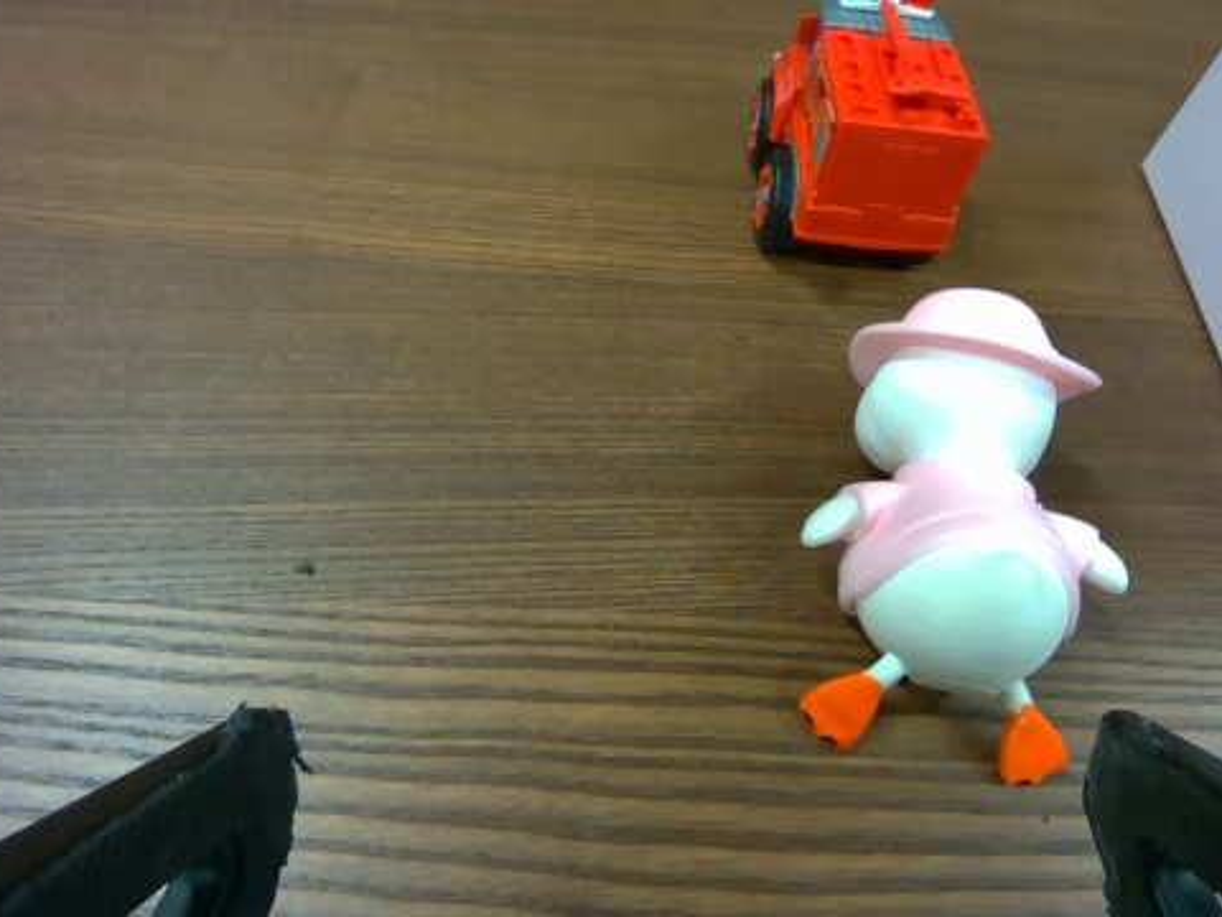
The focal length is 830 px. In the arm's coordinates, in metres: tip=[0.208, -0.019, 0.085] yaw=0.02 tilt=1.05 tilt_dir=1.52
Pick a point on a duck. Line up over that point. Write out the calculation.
Duck: pixel (963, 569)
Where the gripper would land: (630, 870)
Offset right in the picture ≈ 0.066 m
Offset up in the picture ≈ 0.056 m
Picture right, in the arm's axes = (cos(yaw), sin(yaw)) = (cos(0.02), sin(0.02)) = (1.000, 0.020)
Picture up, in the arm's axes = (-sin(yaw), cos(yaw)) = (-0.020, 1.000)
Move = offset right × picture right + offset up × picture up = 0.066 × (1.000, 0.020) + 0.056 × (-0.020, 1.000) = (0.065, 0.057) m
Target = tip + move = (0.208, -0.019) + (0.065, 0.057) = (0.273, 0.038) m
Length of the move = √(0.065² + 0.057²) = 0.086 m
Lined up before moving (within 0.02 m)? 0.086 ≥ 0.02, so no
